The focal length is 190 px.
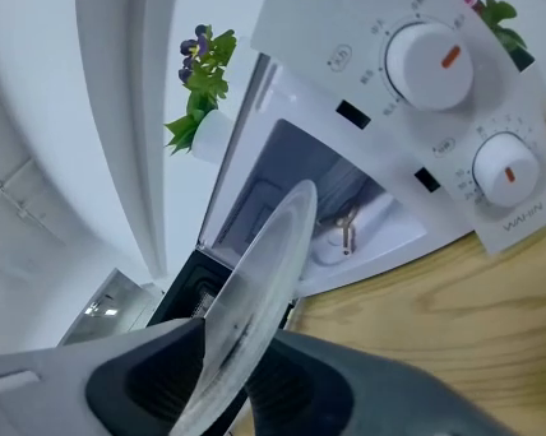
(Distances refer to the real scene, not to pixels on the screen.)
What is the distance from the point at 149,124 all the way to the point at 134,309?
5.941 m

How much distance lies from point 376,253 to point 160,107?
0.686 metres

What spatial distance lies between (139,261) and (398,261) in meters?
2.442

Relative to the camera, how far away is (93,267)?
7.228 ft

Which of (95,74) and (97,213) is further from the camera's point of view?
(97,213)

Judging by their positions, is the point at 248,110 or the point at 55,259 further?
the point at 55,259

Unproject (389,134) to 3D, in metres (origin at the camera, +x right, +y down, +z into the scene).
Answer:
(0.084, -0.058, 0.127)

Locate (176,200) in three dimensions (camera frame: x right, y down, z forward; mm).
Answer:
(-480, -93, 887)

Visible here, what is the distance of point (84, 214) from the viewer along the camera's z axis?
59.06 inches

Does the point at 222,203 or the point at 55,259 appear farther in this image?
the point at 55,259

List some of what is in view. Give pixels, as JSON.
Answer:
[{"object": "plate", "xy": [258, 269]}]

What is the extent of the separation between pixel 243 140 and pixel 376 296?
0.836 feet

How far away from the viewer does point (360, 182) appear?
0.356 meters

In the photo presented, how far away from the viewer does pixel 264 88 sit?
5.11 inches

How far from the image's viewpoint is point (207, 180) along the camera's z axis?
70.1 cm

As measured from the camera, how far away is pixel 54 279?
5.963 feet

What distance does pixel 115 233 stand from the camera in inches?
54.71

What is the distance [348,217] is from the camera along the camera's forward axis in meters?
0.344
